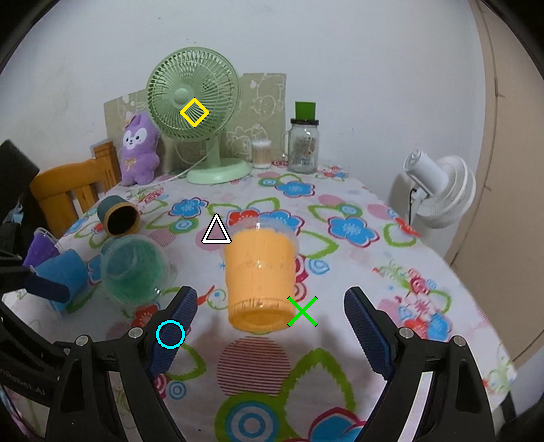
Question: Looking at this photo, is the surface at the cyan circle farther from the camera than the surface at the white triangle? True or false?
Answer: False

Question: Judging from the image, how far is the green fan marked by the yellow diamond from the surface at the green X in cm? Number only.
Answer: 39

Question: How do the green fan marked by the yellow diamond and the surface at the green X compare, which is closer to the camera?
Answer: surface at the green X

